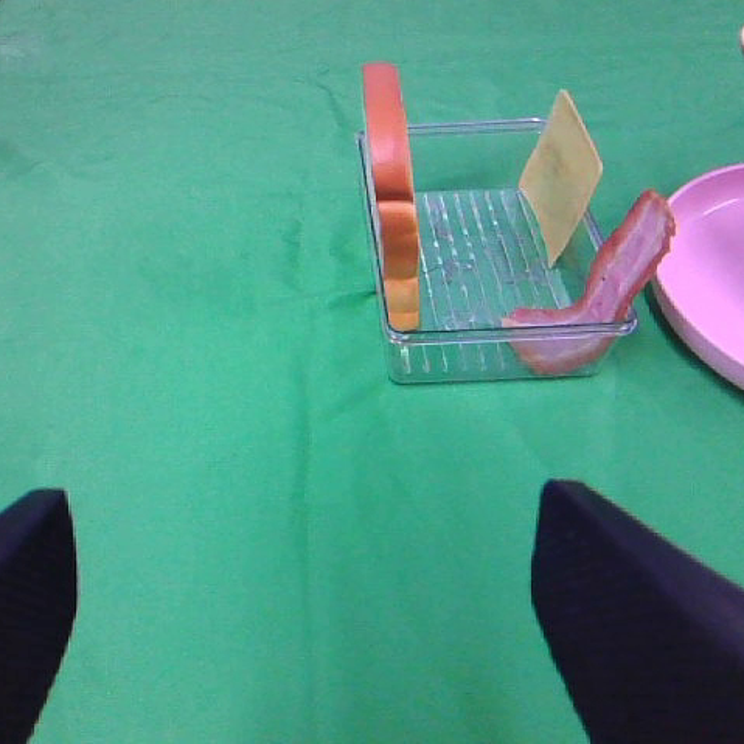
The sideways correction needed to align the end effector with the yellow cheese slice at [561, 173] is 169 mm right.
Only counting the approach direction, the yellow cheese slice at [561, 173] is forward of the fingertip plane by 384 mm.
